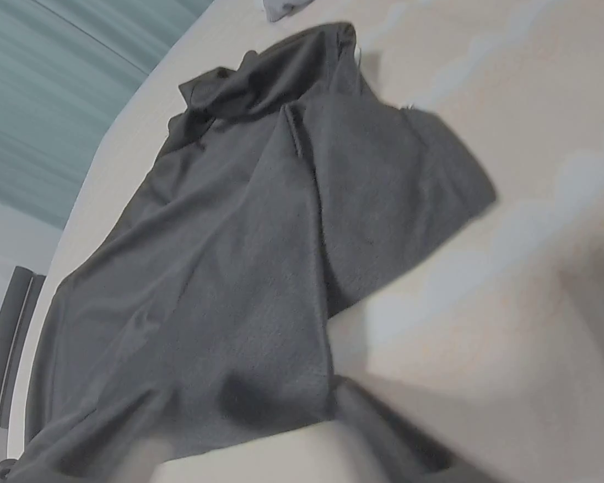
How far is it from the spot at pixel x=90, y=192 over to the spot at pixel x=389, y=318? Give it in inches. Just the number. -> 32.7
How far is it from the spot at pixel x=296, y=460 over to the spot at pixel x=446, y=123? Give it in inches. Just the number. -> 5.8
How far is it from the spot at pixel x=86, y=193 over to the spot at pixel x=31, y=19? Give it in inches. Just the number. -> 46.8
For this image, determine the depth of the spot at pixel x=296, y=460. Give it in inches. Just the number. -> 3.7
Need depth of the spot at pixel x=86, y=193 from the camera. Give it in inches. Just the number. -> 27.4
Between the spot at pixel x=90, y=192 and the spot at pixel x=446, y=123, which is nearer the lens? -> spot at pixel x=446, y=123
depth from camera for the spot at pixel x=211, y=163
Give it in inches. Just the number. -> 8.7
